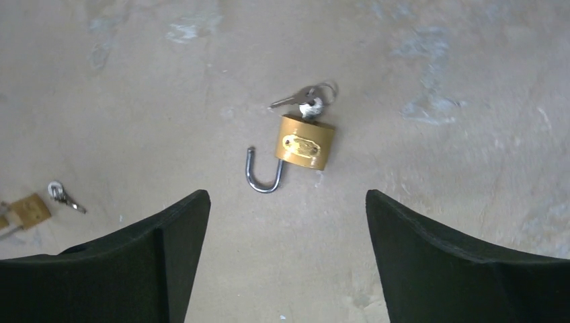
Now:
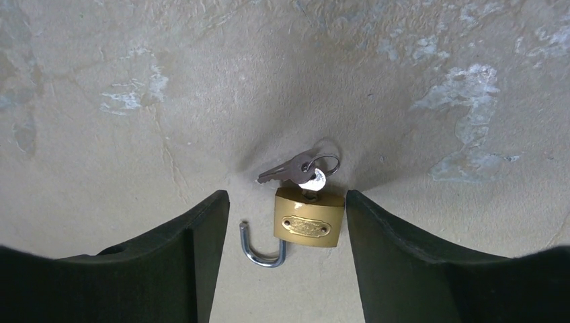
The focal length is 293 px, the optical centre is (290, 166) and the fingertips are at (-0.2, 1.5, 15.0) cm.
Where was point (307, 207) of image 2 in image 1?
[305, 126]
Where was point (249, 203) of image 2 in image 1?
[259, 129]
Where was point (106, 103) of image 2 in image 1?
[171, 32]
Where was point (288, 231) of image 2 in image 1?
[286, 150]
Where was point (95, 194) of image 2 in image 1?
[137, 112]
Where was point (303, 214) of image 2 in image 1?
[301, 133]
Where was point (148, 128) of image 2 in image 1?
[197, 56]
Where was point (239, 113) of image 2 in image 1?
[267, 49]
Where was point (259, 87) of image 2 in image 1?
[285, 30]
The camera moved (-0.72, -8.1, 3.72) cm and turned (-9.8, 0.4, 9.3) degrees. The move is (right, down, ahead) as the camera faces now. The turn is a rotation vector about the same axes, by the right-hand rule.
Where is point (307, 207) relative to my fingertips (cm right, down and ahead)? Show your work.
In image 1: (305, 126)
Lens distortion: small
With the camera's turn undone = (305, 126) rotated by (9.8, -0.4, -9.3) degrees = (292, 72)
Disparity in y = 72 - 207 = -135 px
Pixels from centre = 72 - 166 = -94 px
Depth = (focal length * move down - pixels from centre * move ahead) / disparity = (293 * (-8.1) - (-94) * 3.72) / (-135) = (-2373.3 - (-349.68)) / (-135) = -2023.62 / (-135) = 15.0 cm
Right of the camera = (x - centre x) * depth / focal length = (307 - 290) * 15.0 / 293 = 0.9 cm
Down from the camera = (y - centre y) * depth / focal length = (207 - 166) * 15.0 / 293 = 2.1 cm
Offset = (right, down, depth) - fingertips = (0.9, 2.1, 15.0) - (-0.2, 1.5, 15.0) = (1.1, 0.6, 0.0) cm
Between the fingers? yes
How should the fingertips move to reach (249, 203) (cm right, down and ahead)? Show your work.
In image 1: (259, 129)
Lens distortion: small
With the camera's turn undone = (259, 129) rotated by (9.8, -0.4, -9.3) degrees = (246, 83)
Disparity in y = 83 - 203 = -120 px
Pixels from centre = 83 - 166 = -83 px
Depth = (focal length * move down - pixels from centre * move ahead) / disparity = (293 * (-8.1) - (-83) * 3.72) / (-120) = (-2373.3 - (-308.76)) / (-120) = -2064.54 / (-120) = 17.2 cm
Right of the camera = (x - centre x) * depth / focal length = (249 - 290) * 17.2 / 293 = -2.4 cm
Down from the camera = (y - centre y) * depth / focal length = (203 - 166) * 17.2 / 293 = 2.2 cm
Offset = (right, down, depth) - fingertips = (-2.4, 2.2, 17.2) - (-0.2, 1.5, 15.0) = (-2.2, 0.7, 2.2) cm
Between the fingers? no
